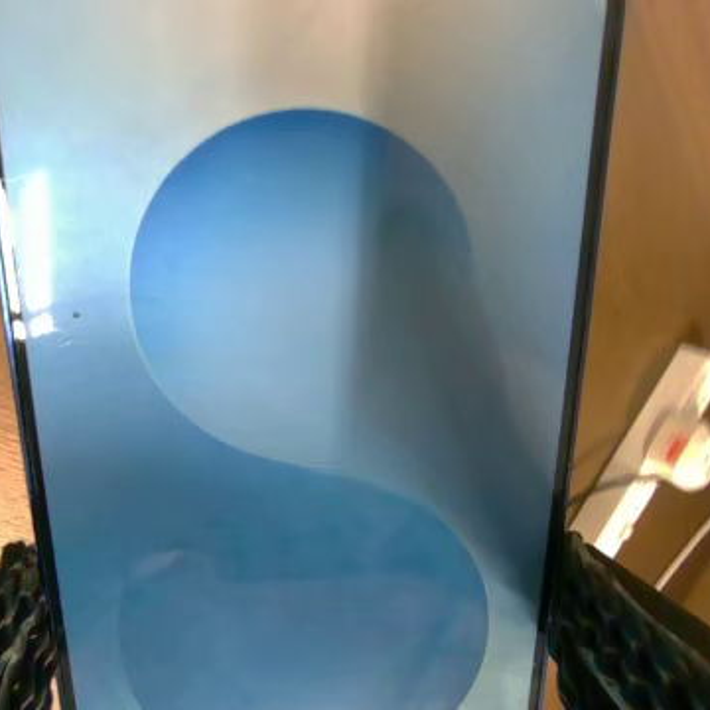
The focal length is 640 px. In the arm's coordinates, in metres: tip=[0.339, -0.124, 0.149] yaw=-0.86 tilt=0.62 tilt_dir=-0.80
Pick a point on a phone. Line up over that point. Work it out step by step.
Phone: pixel (294, 174)
Spot straight below the gripper: (305, 582)
Offset right in the image: about 0.003 m
Offset up in the image: about 0.058 m
Image right, in the arm's axes = (cos(yaw), sin(yaw)) = (cos(-0.86), sin(-0.86)) = (0.652, -0.758)
Image up, in the arm's axes = (-sin(yaw), cos(yaw)) = (0.758, 0.652)
Move = offset right * image right + offset up * image up = 0.003 * (0.652, -0.758) + 0.058 * (0.758, 0.652) = (0.046, 0.036) m
New position = tip + move = (0.339, -0.124) + (0.046, 0.036) = (0.385, -0.088) m
Length of the move = sqrt(0.046^2 + 0.036^2) = 0.058 m
Already lined up (within 0.02 m)? 0.058 >= 0.02, so no
